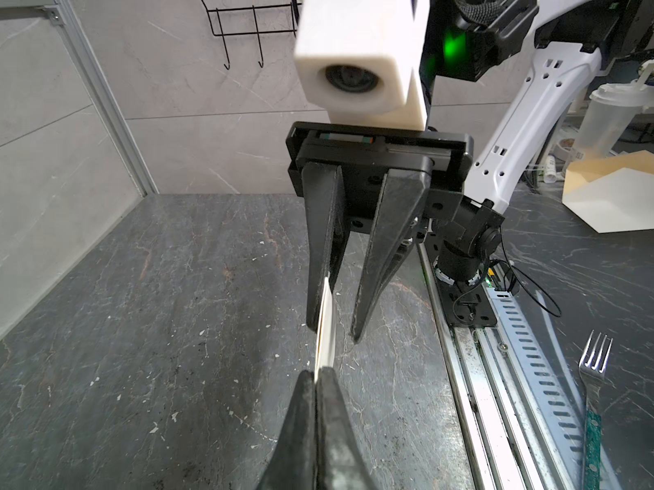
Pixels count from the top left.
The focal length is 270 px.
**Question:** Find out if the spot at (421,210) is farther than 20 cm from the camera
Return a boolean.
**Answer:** false

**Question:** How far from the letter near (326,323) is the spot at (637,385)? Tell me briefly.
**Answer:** 46.8 cm

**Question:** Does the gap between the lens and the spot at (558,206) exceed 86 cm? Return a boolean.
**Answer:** false

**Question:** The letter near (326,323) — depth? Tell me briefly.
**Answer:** Depth: 12.3 cm.

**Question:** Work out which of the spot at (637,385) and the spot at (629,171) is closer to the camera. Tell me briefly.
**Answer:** Should be the spot at (637,385).

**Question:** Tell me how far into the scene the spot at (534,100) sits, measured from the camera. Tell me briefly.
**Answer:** 34.0 cm or so.

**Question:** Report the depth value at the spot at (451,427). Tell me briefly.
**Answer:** It's roughly 33.7 cm from the lens.

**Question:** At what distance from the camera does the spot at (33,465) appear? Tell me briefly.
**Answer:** Depth: 32.1 cm.

